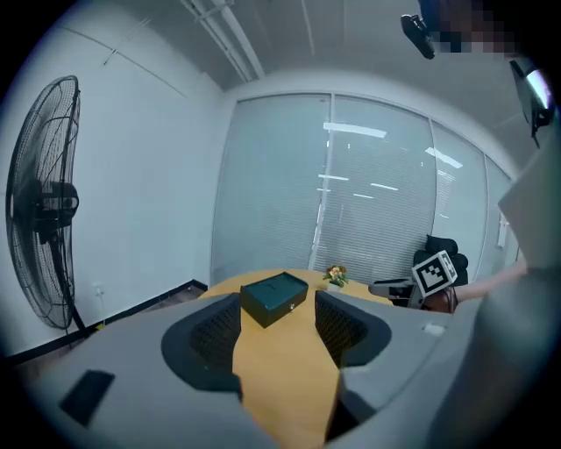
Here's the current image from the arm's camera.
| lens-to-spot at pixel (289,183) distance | 46.4 inches |
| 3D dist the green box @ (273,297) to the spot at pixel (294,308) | 4.9 inches |
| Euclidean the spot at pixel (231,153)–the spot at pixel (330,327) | 64.2 inches |
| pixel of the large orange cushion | Not visible |
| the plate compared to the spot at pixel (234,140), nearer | Not in the image |
